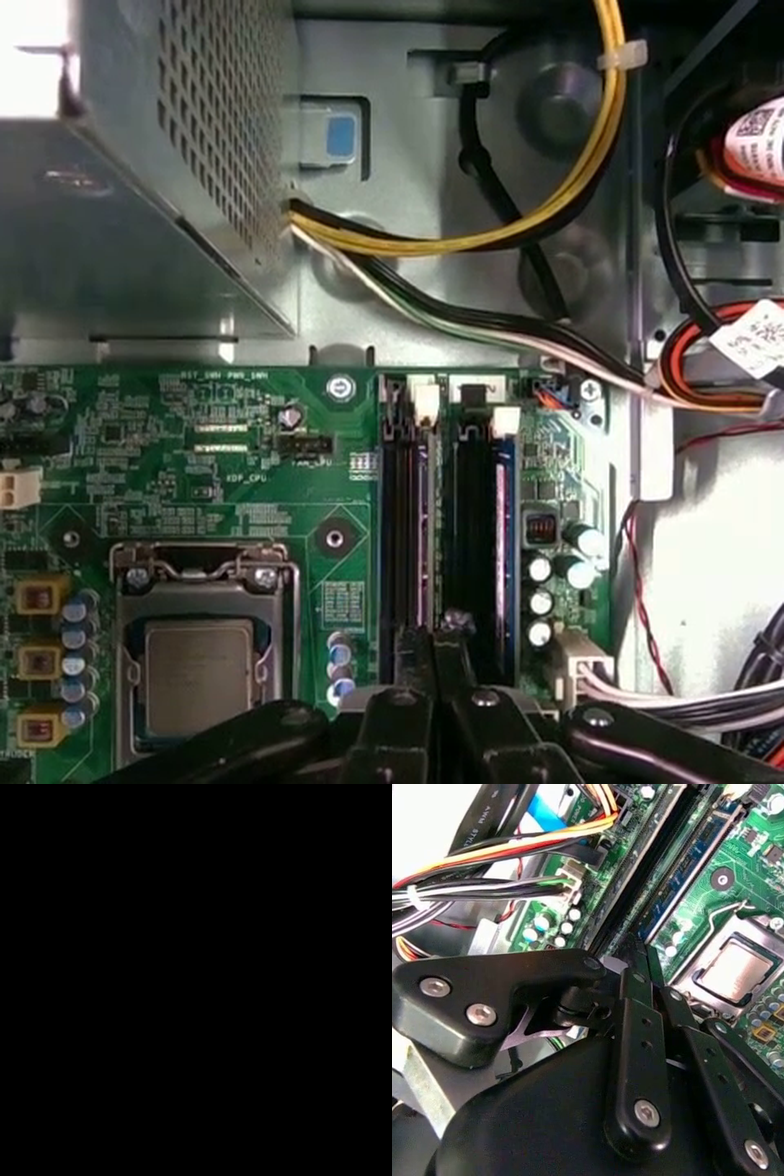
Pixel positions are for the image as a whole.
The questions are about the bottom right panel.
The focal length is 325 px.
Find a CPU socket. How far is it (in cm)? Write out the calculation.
Position in the image: (737, 968)
Edge pixels: (699, 1002), (770, 930)
Span in the image = √((770 − 699)² + (1002 − 930)²) = 101 px
Real span ≈ 5.6 cm
Depth = focal length × real span ÷ span in the image = 325 × 5.6 ÷ 101 = 18.0 cm
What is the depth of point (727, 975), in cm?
18.4
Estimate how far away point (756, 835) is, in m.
0.151
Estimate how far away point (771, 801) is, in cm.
14.4
